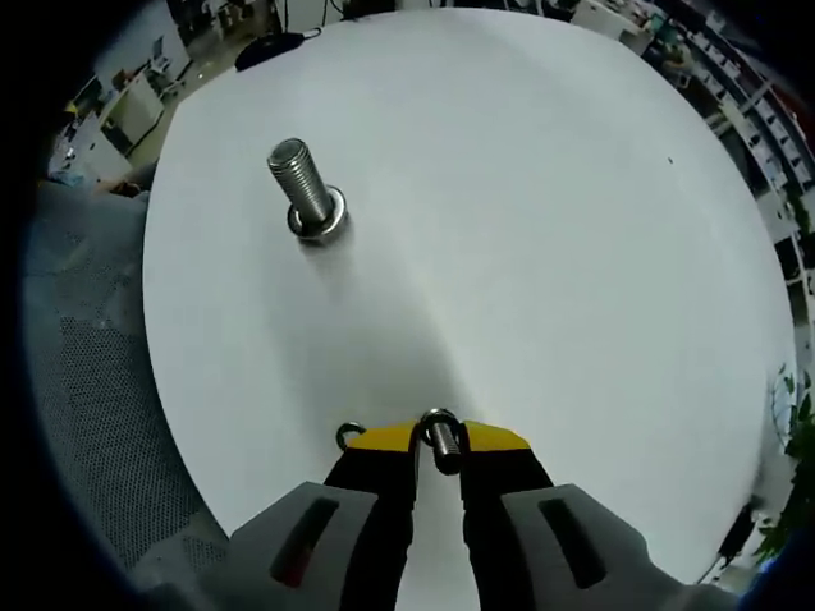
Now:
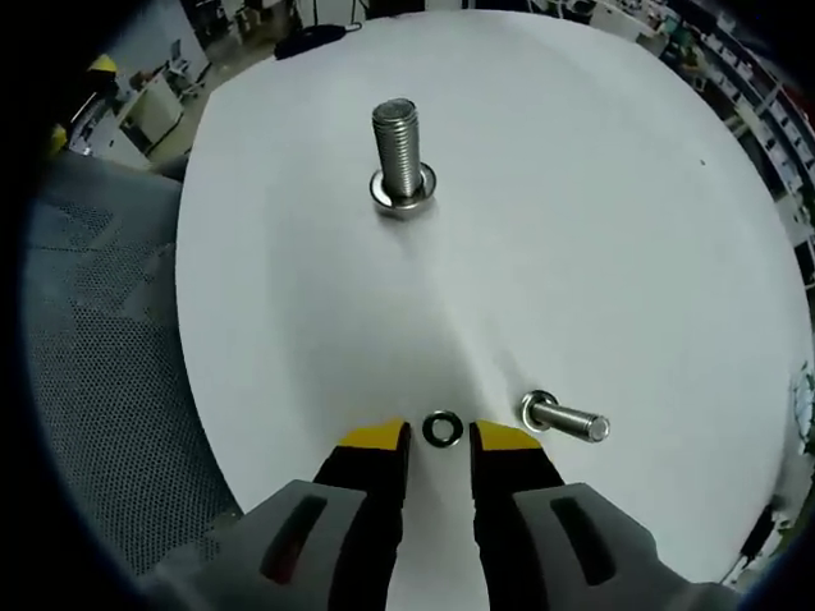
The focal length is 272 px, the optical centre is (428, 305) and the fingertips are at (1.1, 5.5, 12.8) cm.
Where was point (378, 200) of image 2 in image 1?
[293, 229]
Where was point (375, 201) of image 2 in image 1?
[292, 230]
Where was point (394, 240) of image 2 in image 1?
[316, 265]
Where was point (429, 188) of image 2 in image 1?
[337, 215]
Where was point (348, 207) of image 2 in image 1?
[281, 231]
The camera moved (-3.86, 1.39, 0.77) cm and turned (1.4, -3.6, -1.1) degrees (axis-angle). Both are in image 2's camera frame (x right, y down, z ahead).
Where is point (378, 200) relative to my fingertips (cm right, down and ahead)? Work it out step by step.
Match in image 1: (293, 229)
Lens distortion: too large to triangulate
Estimated depth ~ 13.5 cm
Right of the camera ~ -2.7 cm
Down from the camera ~ -5.6 cm
Offset = (right, down, depth) - fingertips = (-2.7, -5.6, 13.5) - (1.1, 5.5, 12.8) = (-3.8, -11.1, 0.7) cm
Between the fingers? no
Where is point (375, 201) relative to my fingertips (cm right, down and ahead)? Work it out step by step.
Match in image 1: (292, 230)
Lens distortion: too large to triangulate
Estimated depth ~ 13.5 cm
Right of the camera ~ -2.8 cm
Down from the camera ~ -5.6 cm
Offset = (right, down, depth) - fingertips = (-2.8, -5.6, 13.5) - (1.1, 5.5, 12.8) = (-3.9, -11.1, 0.7) cm
Between the fingers? no
